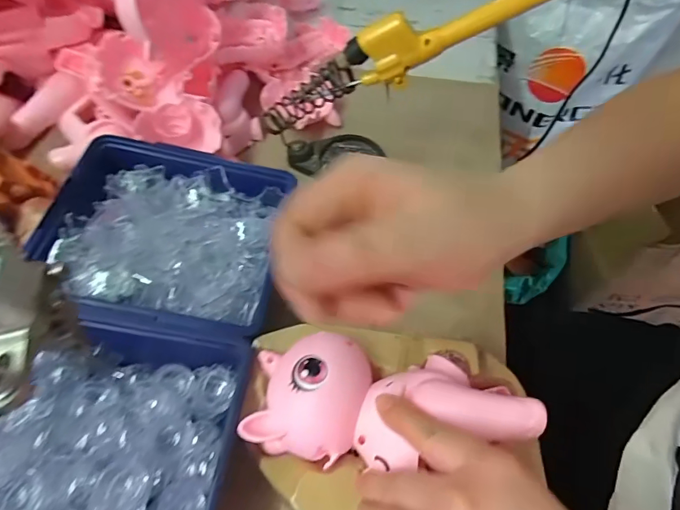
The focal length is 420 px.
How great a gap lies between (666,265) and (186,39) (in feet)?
2.552

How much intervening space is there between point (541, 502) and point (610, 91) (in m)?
0.789

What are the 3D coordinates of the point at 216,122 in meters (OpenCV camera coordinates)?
(-0.109, -0.116, 0.374)

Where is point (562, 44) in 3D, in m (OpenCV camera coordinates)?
(0.339, -0.321, 0.648)

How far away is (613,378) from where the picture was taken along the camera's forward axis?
0.449 meters

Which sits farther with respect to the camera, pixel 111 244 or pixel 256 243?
pixel 256 243

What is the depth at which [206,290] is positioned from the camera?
308 mm

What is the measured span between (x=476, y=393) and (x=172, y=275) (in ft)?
0.711

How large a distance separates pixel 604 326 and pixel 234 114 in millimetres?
446

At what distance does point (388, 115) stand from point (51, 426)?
16.03 inches

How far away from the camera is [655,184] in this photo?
0.261 metres

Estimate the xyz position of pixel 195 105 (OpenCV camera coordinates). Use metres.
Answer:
(-0.125, -0.130, 0.369)

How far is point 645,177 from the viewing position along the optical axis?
258mm

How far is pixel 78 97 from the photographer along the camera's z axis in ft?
1.258

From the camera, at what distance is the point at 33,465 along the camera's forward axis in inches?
8.78

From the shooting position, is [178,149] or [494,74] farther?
[494,74]

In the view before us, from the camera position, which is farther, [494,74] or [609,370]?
[494,74]

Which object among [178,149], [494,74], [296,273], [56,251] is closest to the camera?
[296,273]

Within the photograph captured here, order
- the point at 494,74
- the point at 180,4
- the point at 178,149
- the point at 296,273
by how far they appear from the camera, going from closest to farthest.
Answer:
the point at 296,273, the point at 178,149, the point at 180,4, the point at 494,74

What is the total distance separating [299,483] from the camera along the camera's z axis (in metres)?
0.231

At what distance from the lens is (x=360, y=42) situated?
0.318 m

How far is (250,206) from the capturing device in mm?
346

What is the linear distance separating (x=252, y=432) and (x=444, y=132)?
353 mm
